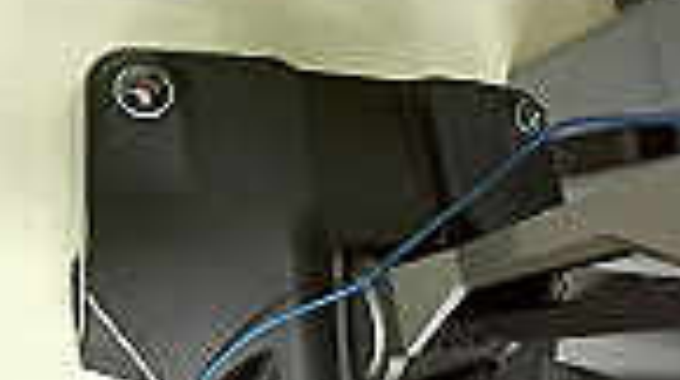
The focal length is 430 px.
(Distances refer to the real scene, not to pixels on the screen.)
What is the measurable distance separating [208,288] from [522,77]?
919 millimetres

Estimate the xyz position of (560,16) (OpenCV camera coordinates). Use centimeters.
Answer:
(62.1, -49.1, 119.6)

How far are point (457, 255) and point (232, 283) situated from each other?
0.22m

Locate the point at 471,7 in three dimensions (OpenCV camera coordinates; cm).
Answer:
(32.4, -45.3, 104.8)

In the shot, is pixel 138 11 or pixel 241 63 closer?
pixel 241 63

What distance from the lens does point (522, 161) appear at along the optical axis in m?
0.63

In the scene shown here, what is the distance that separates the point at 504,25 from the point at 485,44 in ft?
0.30

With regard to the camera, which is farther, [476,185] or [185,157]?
[476,185]

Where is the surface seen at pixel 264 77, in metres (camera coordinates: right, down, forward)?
(-0.085, -0.127, 0.482)

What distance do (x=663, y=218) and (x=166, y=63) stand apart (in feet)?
1.42

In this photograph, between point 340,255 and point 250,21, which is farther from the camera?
point 250,21

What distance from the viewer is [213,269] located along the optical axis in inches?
16.41

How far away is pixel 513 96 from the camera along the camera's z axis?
0.66 metres

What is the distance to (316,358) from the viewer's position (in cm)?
41.8

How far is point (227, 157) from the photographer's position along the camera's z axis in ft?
1.47

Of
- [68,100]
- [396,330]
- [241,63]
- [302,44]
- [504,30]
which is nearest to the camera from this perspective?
[396,330]

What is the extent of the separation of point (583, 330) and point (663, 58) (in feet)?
2.46

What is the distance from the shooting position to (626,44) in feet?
2.66

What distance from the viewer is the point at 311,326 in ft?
1.39

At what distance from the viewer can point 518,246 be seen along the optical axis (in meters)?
0.27

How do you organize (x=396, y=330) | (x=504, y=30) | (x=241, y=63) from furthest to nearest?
(x=504, y=30), (x=241, y=63), (x=396, y=330)

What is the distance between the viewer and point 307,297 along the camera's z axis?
1.413 feet

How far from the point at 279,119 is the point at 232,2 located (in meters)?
0.43
